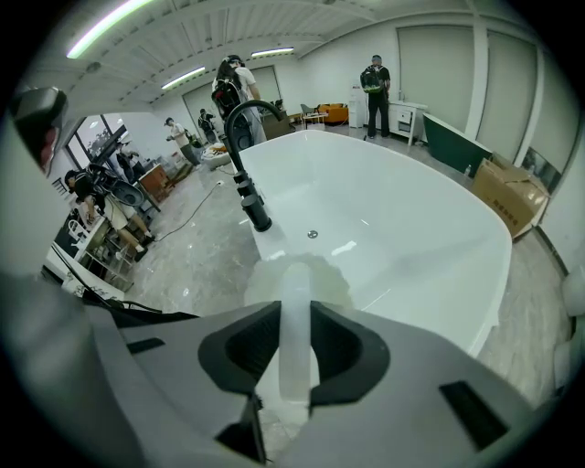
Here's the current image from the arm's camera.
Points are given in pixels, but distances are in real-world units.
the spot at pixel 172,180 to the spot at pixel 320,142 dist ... 4.2 metres
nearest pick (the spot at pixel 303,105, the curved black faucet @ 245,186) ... the curved black faucet @ 245,186
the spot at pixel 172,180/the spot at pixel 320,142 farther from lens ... the spot at pixel 172,180
